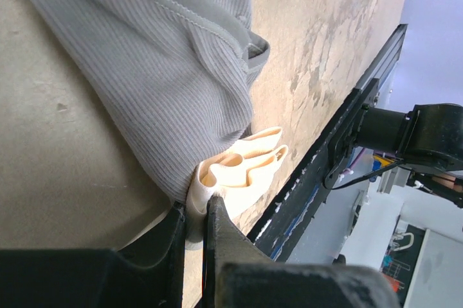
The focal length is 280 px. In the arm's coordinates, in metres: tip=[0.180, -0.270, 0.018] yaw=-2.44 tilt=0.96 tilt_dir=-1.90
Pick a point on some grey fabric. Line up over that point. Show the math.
Grey fabric: pixel (168, 54)
Spot straight below the gripper: (184, 194)
Error right in the image ≈ -0.020 m
Error up in the image ≈ 0.076 m
Image right, in the arm's axes = (cos(yaw), sin(yaw)) = (cos(-2.44), sin(-2.44)) = (-0.764, -0.645)
Image up, in the arm's axes = (-sin(yaw), cos(yaw)) = (0.645, -0.764)
Move = error right × image right + error up × image up = -0.020 × (-0.764, -0.645) + 0.076 × (0.645, -0.764) = (0.064, -0.045) m
New position = tip + move = (0.180, -0.270) + (0.064, -0.045) = (0.244, -0.315) m
Distance to move = √(0.064² + (-0.045)²) = 0.078 m
Lined up already (within 0.02 m)? 0.078 ≥ 0.02, so no
